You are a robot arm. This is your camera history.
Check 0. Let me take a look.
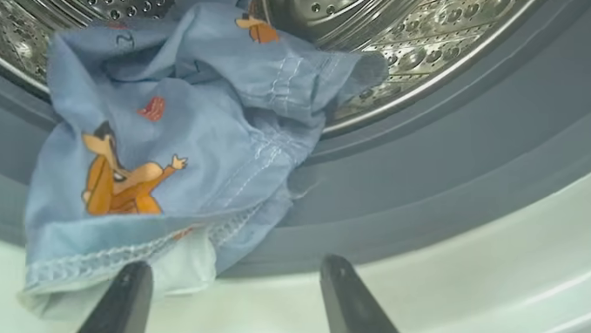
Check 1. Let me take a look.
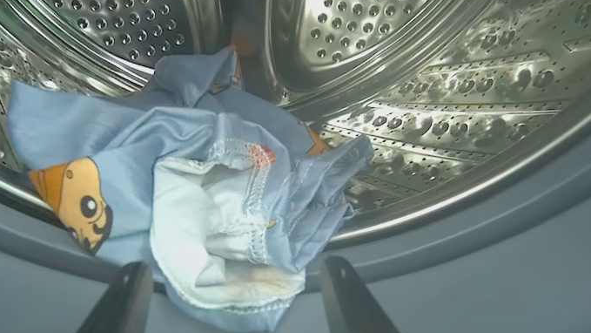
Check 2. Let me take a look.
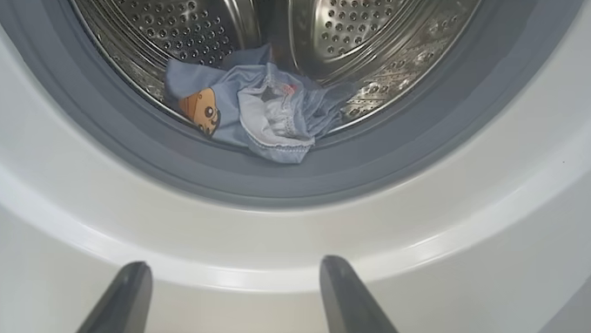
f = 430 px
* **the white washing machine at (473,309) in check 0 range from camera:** 18.4 centimeters
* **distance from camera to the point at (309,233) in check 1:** 16.2 centimeters
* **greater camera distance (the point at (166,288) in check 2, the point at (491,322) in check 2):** the point at (491,322) in check 2
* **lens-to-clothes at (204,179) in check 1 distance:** 15.3 centimeters
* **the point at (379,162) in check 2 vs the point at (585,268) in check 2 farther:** the point at (585,268) in check 2
